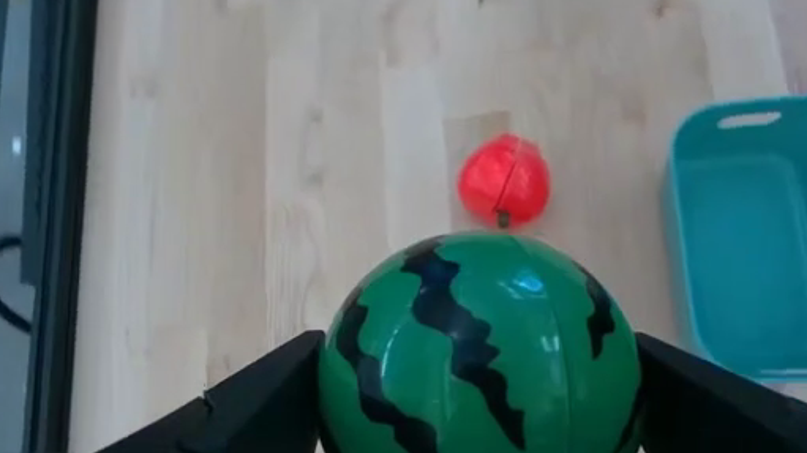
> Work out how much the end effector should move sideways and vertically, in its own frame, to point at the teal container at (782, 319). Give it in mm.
206 mm right, 81 mm down
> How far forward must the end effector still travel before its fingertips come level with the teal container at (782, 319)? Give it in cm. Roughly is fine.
19 cm
